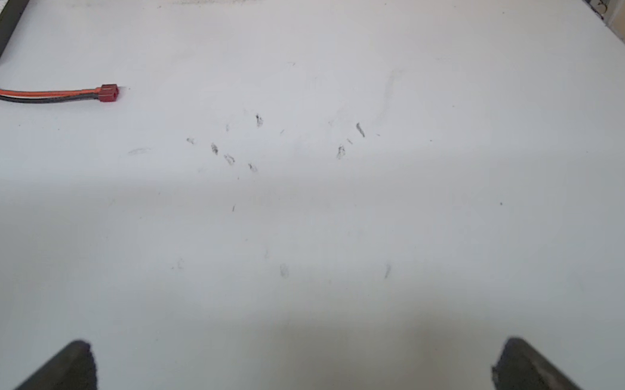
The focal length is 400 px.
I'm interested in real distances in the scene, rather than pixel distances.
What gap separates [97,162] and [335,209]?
162 millimetres

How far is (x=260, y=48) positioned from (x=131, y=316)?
238 mm

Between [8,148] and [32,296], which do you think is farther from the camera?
[8,148]

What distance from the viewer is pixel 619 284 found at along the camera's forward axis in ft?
0.72

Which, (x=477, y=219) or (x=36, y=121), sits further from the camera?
(x=36, y=121)

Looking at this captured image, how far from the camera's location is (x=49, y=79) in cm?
32.0

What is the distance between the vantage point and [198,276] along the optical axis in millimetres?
215

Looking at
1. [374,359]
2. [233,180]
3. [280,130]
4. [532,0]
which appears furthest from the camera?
[532,0]

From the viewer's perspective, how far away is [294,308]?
0.676ft

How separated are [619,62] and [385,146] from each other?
0.23 m

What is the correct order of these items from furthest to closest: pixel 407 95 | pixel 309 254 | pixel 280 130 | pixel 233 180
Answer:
pixel 407 95
pixel 280 130
pixel 233 180
pixel 309 254

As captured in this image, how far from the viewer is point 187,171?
25.9cm

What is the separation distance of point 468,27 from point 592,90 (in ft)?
0.38

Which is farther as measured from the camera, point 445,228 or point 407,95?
point 407,95

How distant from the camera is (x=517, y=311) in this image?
20.8 cm

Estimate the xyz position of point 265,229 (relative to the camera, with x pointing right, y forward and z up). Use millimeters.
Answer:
(-27, 233, -17)

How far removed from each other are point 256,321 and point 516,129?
215 mm

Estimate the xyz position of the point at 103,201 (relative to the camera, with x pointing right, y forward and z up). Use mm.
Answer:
(-129, 242, -3)

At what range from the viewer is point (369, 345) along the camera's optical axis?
19.6 centimetres

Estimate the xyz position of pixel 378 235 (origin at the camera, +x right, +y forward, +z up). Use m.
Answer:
(0.036, 0.232, -0.019)

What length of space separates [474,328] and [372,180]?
9.4 cm

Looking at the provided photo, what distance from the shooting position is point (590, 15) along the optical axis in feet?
1.29

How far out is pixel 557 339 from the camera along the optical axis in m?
0.20
